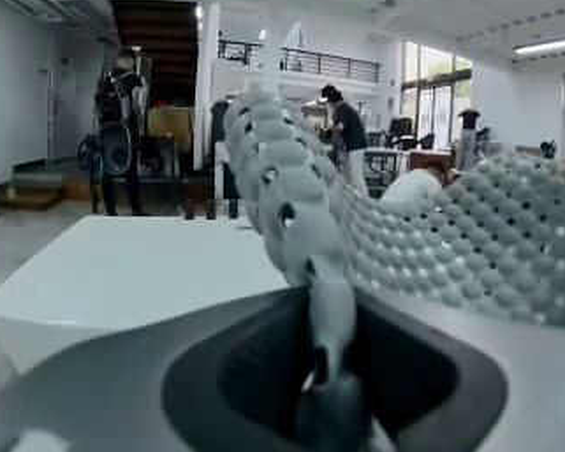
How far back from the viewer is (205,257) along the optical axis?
0.933 metres

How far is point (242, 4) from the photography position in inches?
102.84

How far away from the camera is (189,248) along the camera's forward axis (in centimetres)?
98.4

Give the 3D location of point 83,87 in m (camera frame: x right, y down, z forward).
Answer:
(-3.594, -2.165, 3.763)

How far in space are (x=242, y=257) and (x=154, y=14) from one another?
12.745 feet

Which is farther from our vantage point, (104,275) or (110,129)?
(110,129)

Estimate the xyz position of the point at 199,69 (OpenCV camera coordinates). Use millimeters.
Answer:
(-1136, -1947, 2997)

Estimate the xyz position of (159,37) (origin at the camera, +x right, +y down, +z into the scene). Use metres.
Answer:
(-1.983, -2.684, 3.224)

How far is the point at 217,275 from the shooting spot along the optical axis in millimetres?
833

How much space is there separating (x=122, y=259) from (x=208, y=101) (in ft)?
11.304

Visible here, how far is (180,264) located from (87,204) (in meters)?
2.907

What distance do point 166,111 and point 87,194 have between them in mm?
1451

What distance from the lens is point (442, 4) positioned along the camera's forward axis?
7.371ft

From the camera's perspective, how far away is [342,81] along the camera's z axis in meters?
5.811

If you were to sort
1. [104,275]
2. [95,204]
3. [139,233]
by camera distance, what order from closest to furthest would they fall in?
[104,275]
[139,233]
[95,204]

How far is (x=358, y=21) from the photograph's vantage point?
9.350ft

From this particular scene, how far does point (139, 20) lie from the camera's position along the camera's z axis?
9.400 feet

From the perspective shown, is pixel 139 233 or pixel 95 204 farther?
pixel 95 204

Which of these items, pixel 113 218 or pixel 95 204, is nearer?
pixel 113 218

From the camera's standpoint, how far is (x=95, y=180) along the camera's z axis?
2.691 meters

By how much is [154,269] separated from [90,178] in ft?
8.402

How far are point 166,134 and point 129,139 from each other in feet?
3.045

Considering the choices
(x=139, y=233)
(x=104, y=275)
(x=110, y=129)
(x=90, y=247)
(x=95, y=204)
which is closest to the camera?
(x=104, y=275)
